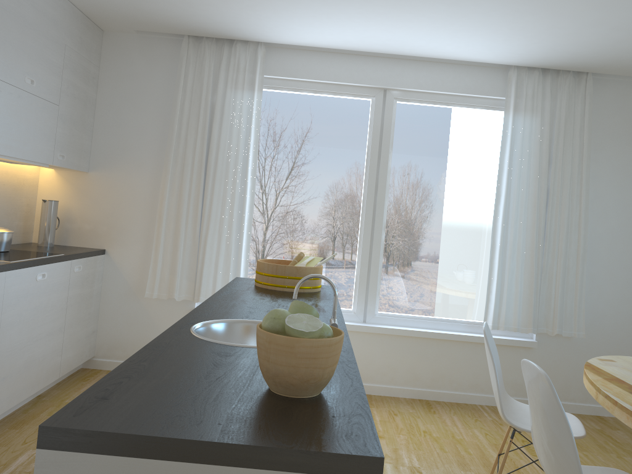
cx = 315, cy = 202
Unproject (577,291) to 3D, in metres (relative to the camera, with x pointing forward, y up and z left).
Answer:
(4.29, -0.69, -2.05)

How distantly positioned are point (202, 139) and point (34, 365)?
77.5 inches

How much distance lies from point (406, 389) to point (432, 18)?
9.14 ft

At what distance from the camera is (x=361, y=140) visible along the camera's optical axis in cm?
449

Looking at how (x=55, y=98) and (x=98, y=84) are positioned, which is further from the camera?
(x=98, y=84)

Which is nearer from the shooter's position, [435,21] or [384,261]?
[435,21]

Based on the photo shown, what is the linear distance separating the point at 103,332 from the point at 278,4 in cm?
285

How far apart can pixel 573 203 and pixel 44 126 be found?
3944mm

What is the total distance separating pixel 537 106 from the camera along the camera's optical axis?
435 cm

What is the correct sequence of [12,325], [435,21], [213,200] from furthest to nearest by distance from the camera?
[213,200] → [435,21] → [12,325]

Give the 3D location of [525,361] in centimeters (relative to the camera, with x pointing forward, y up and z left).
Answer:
(205, -60, -79)

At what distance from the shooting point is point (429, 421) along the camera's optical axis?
386 centimetres

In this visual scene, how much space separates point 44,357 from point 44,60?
191cm

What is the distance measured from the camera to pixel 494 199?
4.48m

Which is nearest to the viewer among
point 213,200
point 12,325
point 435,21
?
point 12,325

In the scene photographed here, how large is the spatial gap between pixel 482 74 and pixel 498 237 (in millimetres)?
1314

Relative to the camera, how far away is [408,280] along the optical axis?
4.46 metres

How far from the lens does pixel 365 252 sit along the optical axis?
14.6ft

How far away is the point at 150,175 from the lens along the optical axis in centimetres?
439

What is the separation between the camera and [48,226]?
4.15m

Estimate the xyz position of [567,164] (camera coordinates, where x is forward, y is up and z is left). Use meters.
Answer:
(4.33, 0.30, -2.00)

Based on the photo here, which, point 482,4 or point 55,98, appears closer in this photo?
point 482,4

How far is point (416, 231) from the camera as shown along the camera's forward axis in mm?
4473
